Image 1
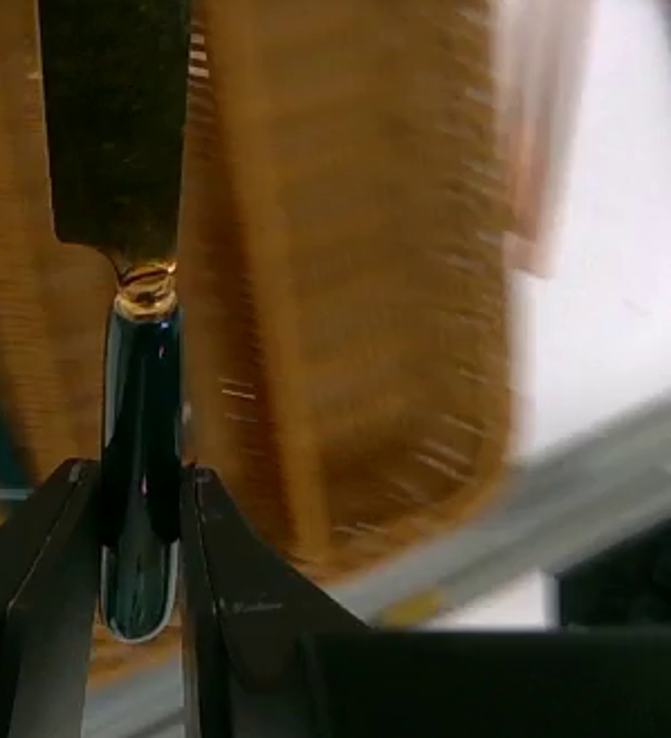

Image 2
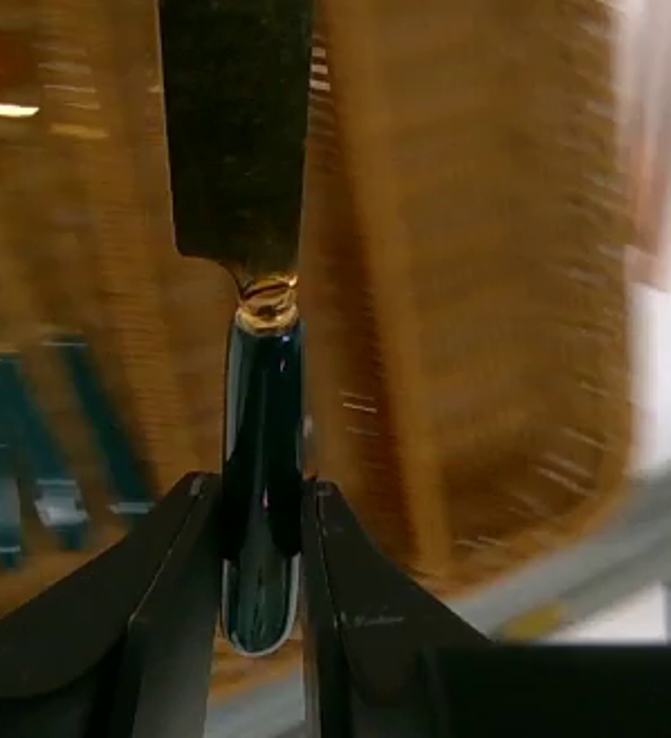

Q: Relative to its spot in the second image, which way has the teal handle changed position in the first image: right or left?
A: Left
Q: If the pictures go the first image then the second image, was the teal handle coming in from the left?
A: Yes
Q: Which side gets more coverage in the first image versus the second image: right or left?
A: Right
